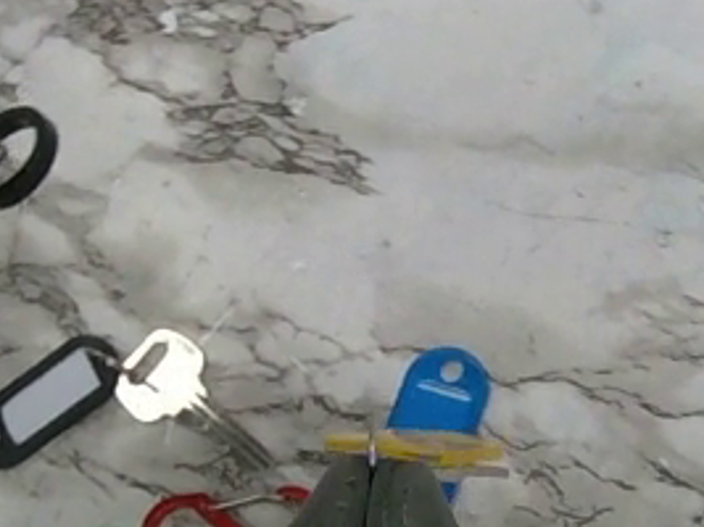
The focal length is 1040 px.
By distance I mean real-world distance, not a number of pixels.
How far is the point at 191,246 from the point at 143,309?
0.022 m

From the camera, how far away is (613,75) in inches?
11.19

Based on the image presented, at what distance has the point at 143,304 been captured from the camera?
0.974ft

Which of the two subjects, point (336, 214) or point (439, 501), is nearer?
point (439, 501)

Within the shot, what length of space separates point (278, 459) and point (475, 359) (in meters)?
0.058

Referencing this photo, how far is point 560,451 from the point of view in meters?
0.249

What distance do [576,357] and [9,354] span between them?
0.161 meters

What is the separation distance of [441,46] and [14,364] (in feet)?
0.500

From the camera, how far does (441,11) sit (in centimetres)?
30.7

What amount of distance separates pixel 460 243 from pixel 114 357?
0.327 feet

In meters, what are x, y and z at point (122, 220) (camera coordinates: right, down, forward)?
(-0.066, -0.012, 0.310)

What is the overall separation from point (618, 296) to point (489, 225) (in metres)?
0.040

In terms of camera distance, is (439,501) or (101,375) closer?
(439,501)

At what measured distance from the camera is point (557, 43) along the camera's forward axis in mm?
293

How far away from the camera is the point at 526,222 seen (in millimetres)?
275

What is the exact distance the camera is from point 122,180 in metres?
0.315

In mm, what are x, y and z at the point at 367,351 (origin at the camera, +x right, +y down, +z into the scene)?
(4, 23, 273)

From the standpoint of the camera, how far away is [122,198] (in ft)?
1.025

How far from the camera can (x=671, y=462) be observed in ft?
0.792

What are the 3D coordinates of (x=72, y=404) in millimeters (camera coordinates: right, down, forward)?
(-76, 39, 287)
